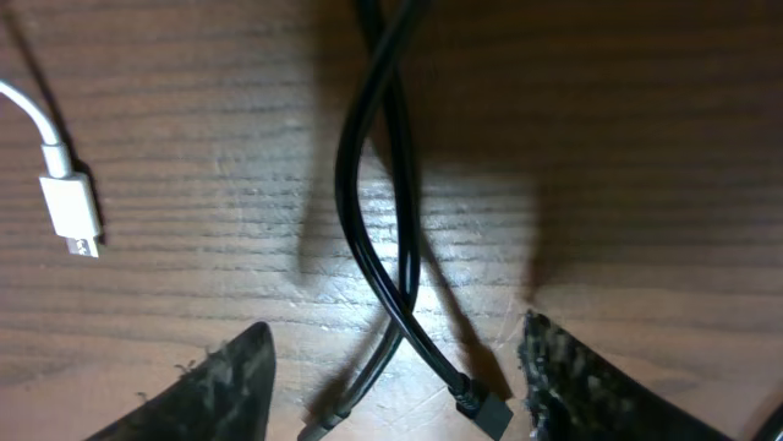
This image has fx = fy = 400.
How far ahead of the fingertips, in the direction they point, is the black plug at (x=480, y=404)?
1.0 centimetres
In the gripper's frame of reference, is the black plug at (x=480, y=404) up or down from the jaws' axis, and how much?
down 2.6 centimetres
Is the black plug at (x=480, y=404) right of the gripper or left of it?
right
